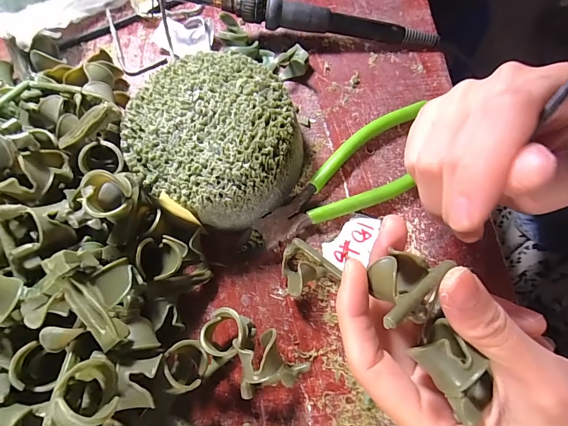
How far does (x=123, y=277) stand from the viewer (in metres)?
0.166

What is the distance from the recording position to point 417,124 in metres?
0.172

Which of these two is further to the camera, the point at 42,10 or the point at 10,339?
the point at 42,10

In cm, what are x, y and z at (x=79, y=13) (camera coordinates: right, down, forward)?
(-16.1, -15.8, 26.6)

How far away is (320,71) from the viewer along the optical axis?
0.836ft

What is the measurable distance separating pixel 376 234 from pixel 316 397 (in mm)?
101

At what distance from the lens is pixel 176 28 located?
0.871ft

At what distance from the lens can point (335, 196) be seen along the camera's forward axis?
225 mm

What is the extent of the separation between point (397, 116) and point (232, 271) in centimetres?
15.1

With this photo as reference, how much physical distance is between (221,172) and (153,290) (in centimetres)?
7.5

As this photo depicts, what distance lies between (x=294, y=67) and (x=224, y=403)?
0.733 ft

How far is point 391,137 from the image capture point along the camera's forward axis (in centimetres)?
23.6

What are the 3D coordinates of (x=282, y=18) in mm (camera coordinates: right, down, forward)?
(-1, -139, 241)

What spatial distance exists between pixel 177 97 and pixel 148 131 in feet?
0.085

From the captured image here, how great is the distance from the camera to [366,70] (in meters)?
0.255

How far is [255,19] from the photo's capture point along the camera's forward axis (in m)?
0.244

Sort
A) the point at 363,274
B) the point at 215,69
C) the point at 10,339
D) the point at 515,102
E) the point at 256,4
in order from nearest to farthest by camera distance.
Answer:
the point at 515,102 → the point at 363,274 → the point at 10,339 → the point at 215,69 → the point at 256,4

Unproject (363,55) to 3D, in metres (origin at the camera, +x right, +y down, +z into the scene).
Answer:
(0.062, -0.122, 0.260)

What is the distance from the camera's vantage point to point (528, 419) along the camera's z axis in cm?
11.7

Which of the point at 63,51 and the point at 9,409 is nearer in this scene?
the point at 9,409

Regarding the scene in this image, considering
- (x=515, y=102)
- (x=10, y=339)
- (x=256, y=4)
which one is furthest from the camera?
(x=256, y=4)

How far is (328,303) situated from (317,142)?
0.358 ft

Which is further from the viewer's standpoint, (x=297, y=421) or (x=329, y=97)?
(x=329, y=97)
